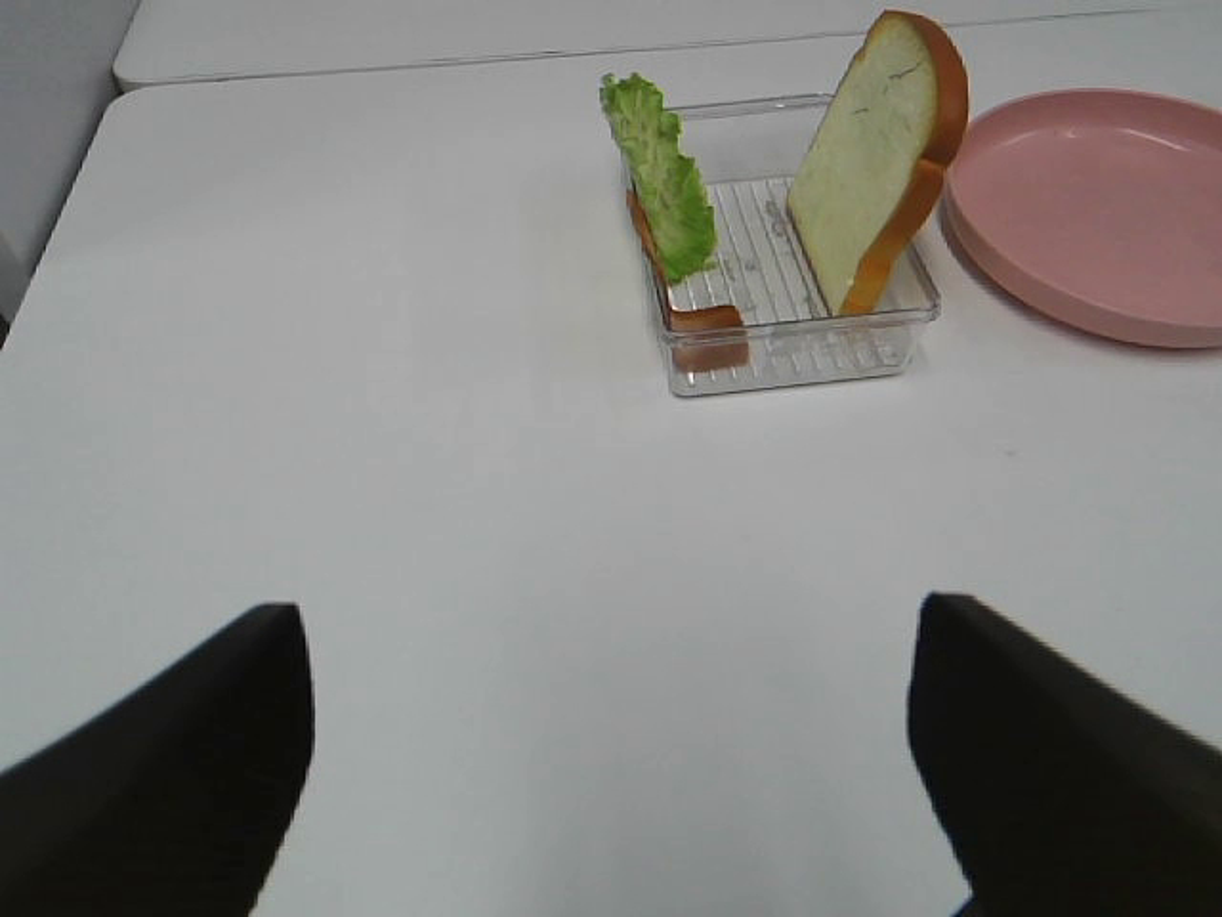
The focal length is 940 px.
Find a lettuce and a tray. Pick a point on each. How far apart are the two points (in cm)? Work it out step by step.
Lettuce: at (673, 195), depth ≈ 54.6 cm
Tray: at (778, 339), depth ≈ 44.6 cm
Offset across the image ≈ 10.1 cm
Depth offset = 54.6 − 44.6 = 10.0 cm
Straight-line distance = √(offset across the image² + depth offset²) = √(10.1² + 10.0²) = 14.2 cm
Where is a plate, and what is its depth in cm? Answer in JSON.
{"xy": [1083, 191], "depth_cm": 56.7}
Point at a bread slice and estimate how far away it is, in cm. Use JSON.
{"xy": [867, 186], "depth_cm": 47.1}
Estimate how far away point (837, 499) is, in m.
0.432
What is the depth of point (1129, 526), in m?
0.420
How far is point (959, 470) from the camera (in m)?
0.443
